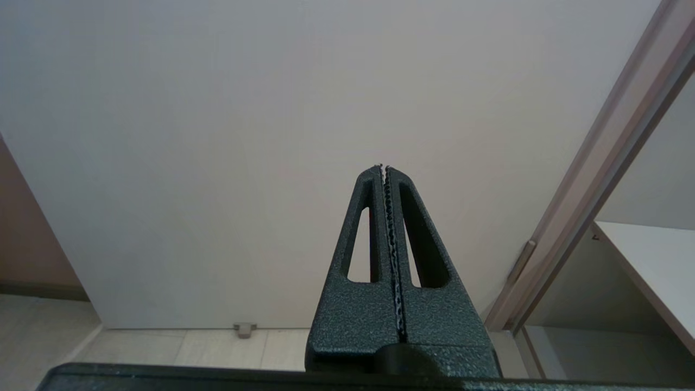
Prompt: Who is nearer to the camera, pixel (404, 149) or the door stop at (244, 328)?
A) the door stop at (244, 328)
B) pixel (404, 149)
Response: B) pixel (404, 149)

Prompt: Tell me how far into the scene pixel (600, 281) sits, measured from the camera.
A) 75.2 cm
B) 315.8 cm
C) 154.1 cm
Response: A) 75.2 cm

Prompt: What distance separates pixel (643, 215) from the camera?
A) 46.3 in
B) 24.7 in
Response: B) 24.7 in

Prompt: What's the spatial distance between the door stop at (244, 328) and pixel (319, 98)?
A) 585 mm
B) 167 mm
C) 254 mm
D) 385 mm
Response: A) 585 mm

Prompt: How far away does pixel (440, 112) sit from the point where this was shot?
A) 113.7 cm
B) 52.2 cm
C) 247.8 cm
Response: B) 52.2 cm

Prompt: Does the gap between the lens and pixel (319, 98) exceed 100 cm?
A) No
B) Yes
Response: A) No

